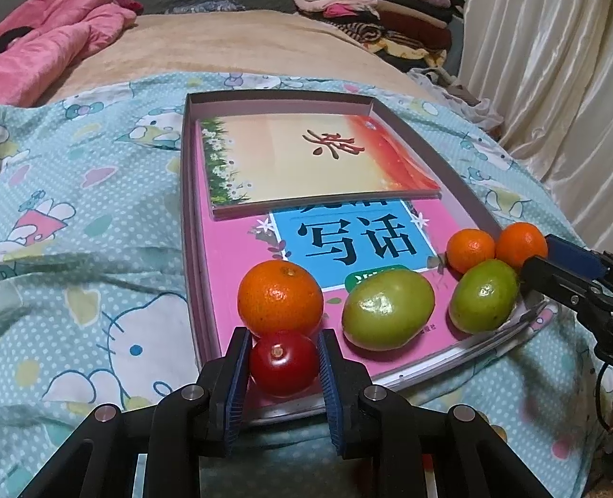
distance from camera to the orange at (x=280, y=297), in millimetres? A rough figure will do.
Looks like 125 mm.
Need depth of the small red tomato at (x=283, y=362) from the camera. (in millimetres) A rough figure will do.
The camera is 102 mm from the small red tomato at (x=283, y=362).
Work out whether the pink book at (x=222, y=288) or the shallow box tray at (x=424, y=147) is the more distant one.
My answer is the shallow box tray.
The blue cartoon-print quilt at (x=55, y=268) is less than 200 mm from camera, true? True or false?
True
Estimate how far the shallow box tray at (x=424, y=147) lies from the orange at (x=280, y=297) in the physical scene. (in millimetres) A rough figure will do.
Around 236 mm, point to point.
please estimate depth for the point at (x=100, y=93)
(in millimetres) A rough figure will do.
Estimated at 268 mm.
